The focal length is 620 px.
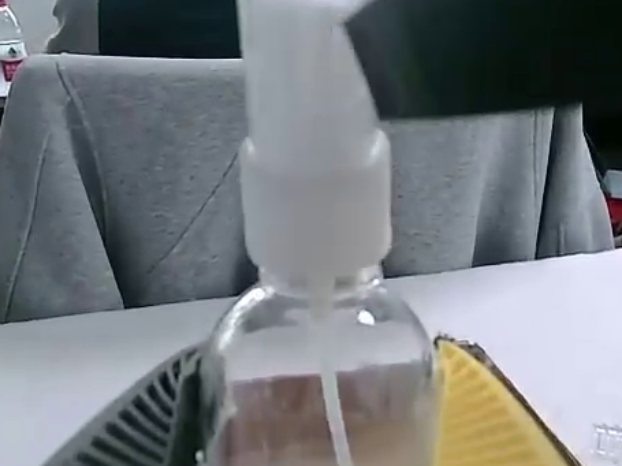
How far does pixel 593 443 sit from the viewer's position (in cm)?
34.9

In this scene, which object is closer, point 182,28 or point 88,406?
point 88,406

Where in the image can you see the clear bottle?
(316, 390)

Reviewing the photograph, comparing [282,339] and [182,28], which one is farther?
[182,28]

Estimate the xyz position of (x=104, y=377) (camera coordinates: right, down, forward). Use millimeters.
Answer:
(-137, 96, 407)

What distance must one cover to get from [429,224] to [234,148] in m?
0.180

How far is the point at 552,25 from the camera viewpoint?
0.073 metres

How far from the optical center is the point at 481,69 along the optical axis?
7.7 cm

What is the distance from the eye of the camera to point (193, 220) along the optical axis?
498 mm

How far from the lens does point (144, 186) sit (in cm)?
48.4

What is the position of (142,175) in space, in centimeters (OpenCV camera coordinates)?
(-13.2, -4.5, 48.1)

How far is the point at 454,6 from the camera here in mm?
77

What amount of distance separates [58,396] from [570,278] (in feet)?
1.336

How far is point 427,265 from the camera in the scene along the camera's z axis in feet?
1.790

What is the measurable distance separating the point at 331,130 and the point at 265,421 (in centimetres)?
4.7

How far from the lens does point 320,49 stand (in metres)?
0.088

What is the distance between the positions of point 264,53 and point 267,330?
1.75 inches

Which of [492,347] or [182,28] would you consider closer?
[492,347]
